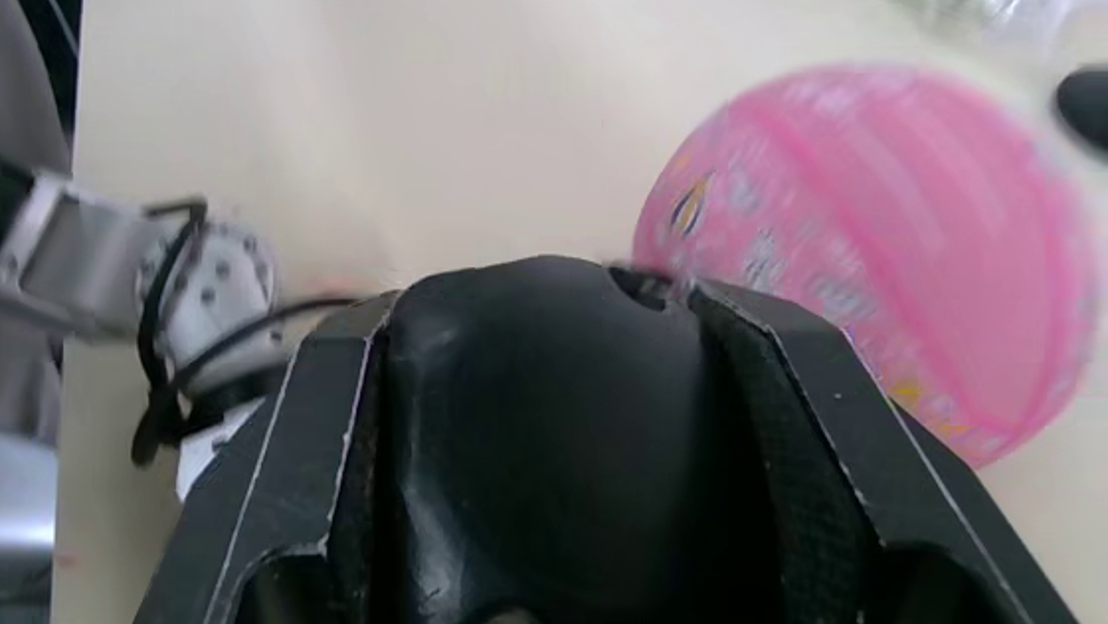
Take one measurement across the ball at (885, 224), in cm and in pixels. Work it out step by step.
Actual size: about 15.7 cm
Endpoints: (710, 119), (1088, 346)
Size in the image = sqrt((1088 - 710)^2 + (346 - 119)^2) = 441 px
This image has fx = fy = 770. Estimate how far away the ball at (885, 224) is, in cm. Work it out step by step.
Distance from the camera = focal length * actual size / size in the image = 770 * 15.7 / 441 = 27.4 cm
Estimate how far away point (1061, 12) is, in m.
0.535
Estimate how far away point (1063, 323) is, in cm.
25.2
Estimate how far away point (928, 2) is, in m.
0.583
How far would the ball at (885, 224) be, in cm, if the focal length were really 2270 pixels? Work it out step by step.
Distance from the camera = focal length * actual size / size in the image = 2270 * 15.7 / 441 = 80.8 cm
